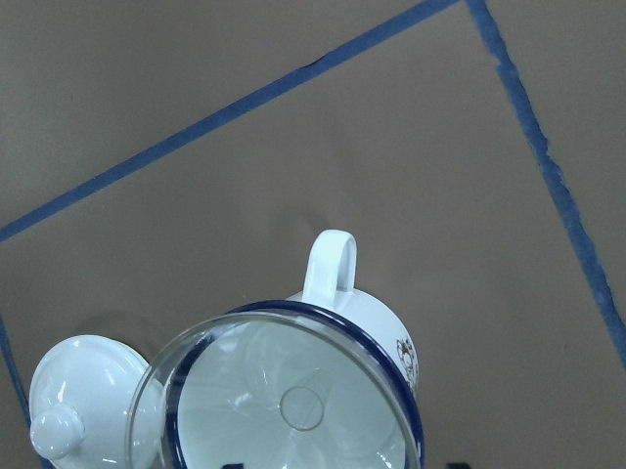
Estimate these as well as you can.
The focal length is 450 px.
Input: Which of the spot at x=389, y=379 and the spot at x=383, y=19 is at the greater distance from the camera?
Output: My answer is the spot at x=383, y=19.
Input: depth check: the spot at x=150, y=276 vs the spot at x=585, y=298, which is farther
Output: the spot at x=150, y=276
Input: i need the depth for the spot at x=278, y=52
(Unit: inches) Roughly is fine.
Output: It's about 11 in away.
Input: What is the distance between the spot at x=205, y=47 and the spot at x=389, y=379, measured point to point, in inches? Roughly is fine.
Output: Straight line: 9 in.
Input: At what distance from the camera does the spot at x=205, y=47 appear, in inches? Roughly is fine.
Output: Estimated at 12 in.
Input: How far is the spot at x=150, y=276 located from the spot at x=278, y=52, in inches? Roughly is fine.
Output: Estimated: 7 in.
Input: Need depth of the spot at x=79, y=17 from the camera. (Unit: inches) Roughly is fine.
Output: I'd estimate 13 in.
